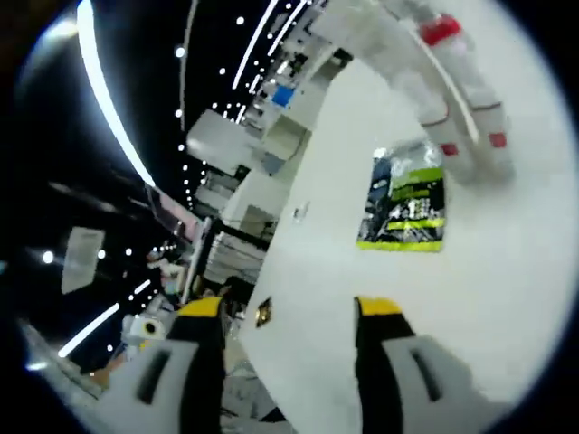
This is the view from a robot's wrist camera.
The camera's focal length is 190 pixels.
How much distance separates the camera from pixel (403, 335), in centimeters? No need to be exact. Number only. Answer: 6
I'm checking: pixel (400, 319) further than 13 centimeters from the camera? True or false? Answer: False
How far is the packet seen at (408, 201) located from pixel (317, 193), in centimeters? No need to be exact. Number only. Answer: 24
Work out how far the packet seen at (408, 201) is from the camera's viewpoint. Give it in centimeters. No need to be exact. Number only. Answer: 18
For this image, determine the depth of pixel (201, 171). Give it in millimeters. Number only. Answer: 4930
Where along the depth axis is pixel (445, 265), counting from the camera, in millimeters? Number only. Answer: 120
